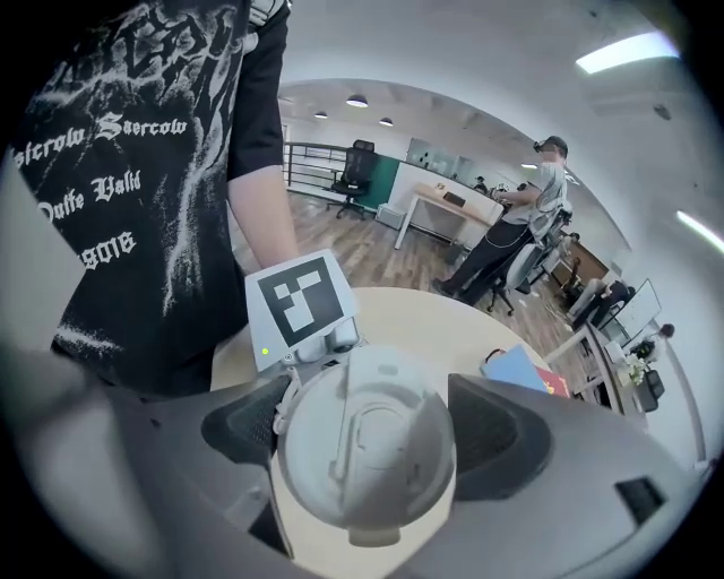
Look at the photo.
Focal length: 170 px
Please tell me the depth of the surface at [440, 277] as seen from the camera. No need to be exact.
~2.0 meters.
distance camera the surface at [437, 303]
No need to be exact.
~0.4 meters.
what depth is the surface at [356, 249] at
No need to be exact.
~2.0 meters.
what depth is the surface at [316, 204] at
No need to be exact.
~2.9 meters.
